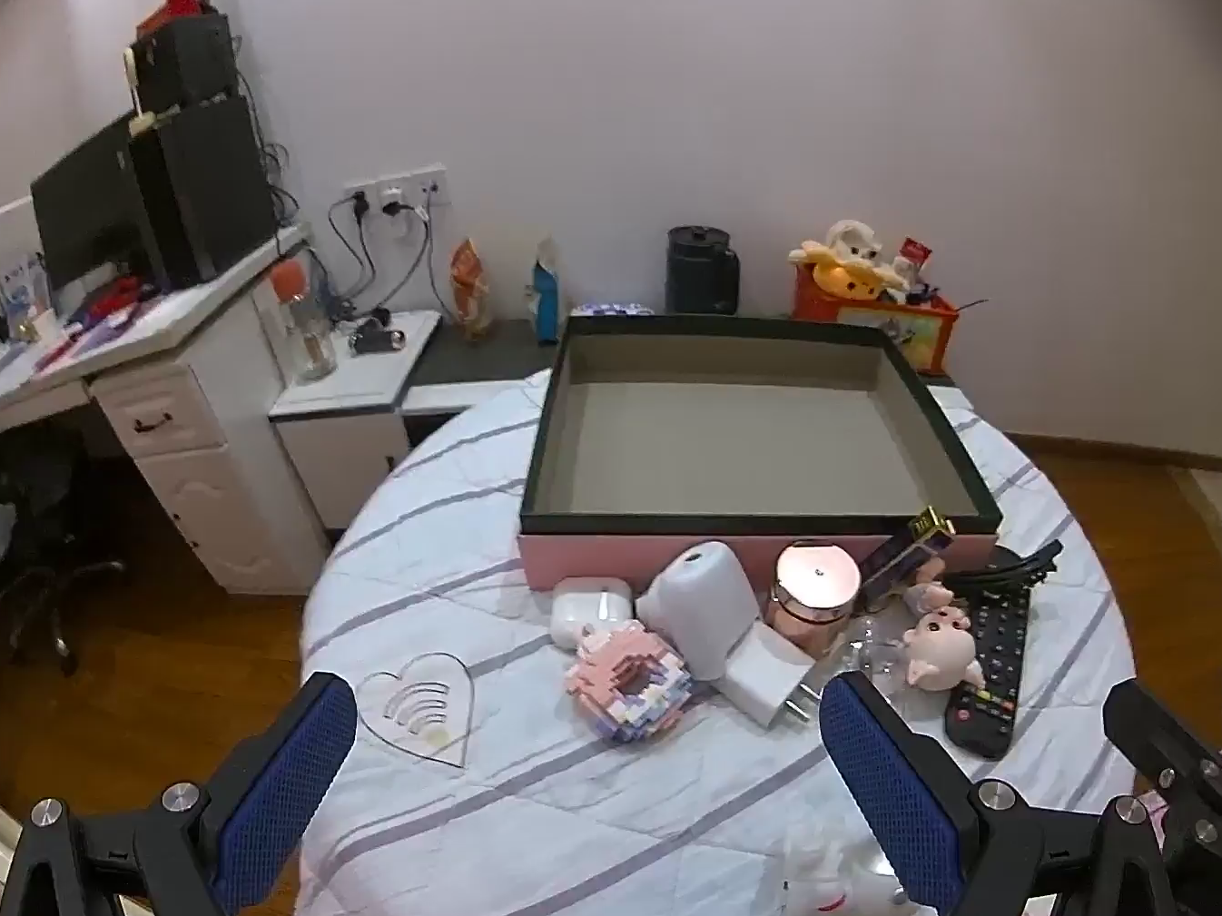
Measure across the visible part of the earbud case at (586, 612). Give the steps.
Real size ≈ 4.4 cm
Edges: (550, 615), (633, 610)
Size in pixels = sqrt((633 - 550)^2 + (615 - 610)^2) = 83 px
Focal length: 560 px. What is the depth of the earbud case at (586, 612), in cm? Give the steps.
Depth = focal length * real size / size in pixels = 560 * 4.4 / 83 = 29.7 cm
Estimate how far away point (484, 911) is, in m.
0.196
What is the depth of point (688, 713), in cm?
26.3
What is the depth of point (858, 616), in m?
0.276
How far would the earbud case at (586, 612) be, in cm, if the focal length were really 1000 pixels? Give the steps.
Depth = focal length * real size / size in pixels = 1000 * 4.4 / 83 = 53.0 cm
